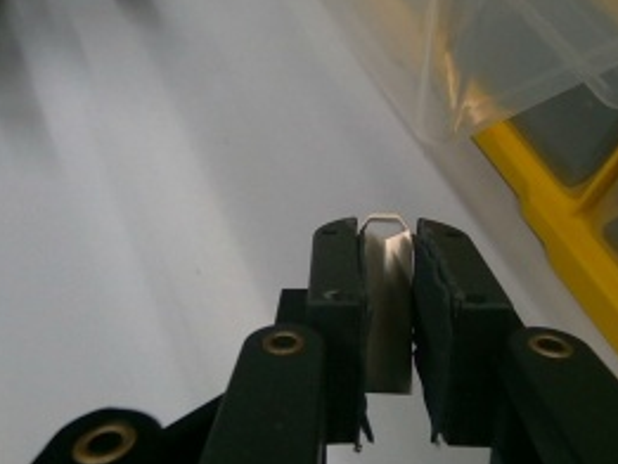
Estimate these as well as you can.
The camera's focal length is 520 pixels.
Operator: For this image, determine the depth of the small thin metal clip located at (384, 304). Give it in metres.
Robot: Measured from the camera, the small thin metal clip located at (384, 304) is 0.091 metres away.
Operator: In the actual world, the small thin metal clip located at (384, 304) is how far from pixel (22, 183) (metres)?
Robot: The segment joining the small thin metal clip located at (384, 304) and pixel (22, 183) has a length of 0.248 metres.
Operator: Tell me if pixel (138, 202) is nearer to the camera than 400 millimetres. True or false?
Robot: true
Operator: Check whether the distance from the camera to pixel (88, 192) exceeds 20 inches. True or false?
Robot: false
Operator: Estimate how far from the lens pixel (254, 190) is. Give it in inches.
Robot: Looking through the camera, pixel (254, 190) is about 10.2 inches away.
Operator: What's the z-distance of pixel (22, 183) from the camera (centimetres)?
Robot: The distance between the lens and pixel (22, 183) is 27.4 centimetres.
